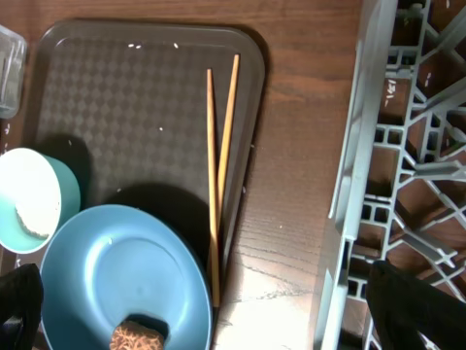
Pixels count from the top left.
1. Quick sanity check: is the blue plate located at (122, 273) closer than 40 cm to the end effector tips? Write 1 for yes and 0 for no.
1
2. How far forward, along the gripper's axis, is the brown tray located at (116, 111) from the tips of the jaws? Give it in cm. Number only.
29.6
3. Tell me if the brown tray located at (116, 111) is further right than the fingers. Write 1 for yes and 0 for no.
0
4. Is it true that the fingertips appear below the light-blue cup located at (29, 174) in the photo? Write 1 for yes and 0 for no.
1
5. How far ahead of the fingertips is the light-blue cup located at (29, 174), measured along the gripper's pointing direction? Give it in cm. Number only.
27.8
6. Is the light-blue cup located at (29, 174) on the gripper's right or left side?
left
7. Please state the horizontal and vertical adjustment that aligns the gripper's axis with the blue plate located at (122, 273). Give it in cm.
9.8 to the left / 18.4 down
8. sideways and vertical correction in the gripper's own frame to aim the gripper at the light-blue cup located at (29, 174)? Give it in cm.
22.1 to the left / 9.0 down
